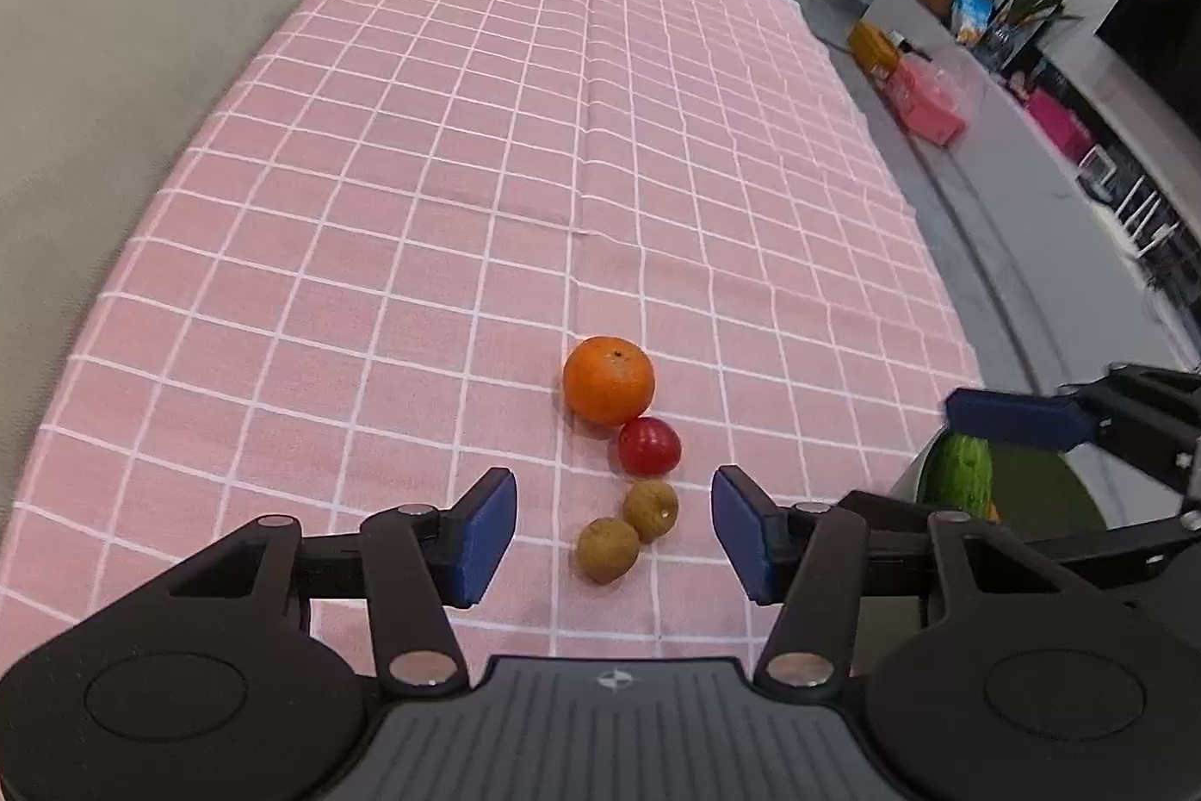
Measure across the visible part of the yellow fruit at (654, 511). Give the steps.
Actual size ≈ 2.5 cm
Endpoints: (634, 485), (668, 530)
Size in the image = √((668 - 634)² + (530 - 485)²) = 56 px
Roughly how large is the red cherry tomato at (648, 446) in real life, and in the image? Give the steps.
Actual size ≈ 2.9 cm
Endpoints: (617, 446), (681, 446)
Size in the image = 681 - 617 = 64 px
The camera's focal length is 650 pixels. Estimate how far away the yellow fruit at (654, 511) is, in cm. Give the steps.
Depth = focal length × actual size / size in the image = 650 × 2.5 / 56 = 29.0 cm
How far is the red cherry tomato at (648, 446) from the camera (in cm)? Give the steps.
Depth = focal length × actual size / size in the image = 650 × 2.9 / 64 = 29.5 cm
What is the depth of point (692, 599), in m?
0.267
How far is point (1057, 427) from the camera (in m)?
0.168
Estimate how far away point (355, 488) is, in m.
0.242
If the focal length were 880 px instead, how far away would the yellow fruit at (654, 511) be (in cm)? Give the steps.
Depth = focal length × actual size / size in the image = 880 × 2.5 / 56 = 39.3 cm
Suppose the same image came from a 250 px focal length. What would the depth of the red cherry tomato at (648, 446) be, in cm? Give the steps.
Depth = focal length × actual size / size in the image = 250 × 2.9 / 64 = 11.3 cm
